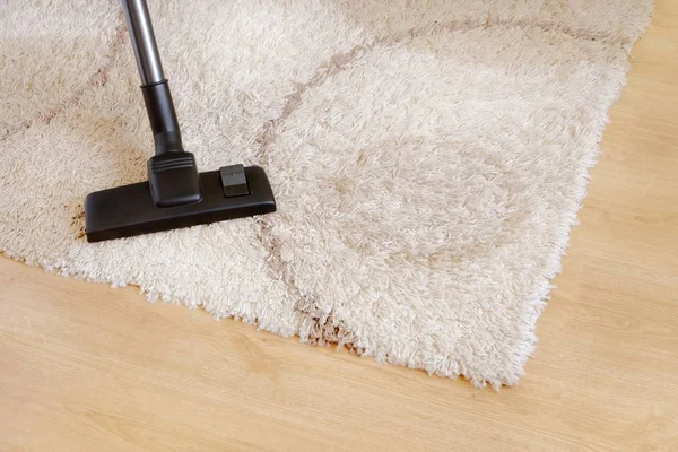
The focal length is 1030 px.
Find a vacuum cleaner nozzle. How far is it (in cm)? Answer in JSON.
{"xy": [153, 217], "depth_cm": 143.5}
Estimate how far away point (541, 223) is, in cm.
147.8
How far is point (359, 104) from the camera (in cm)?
166.2
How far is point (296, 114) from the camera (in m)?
1.642
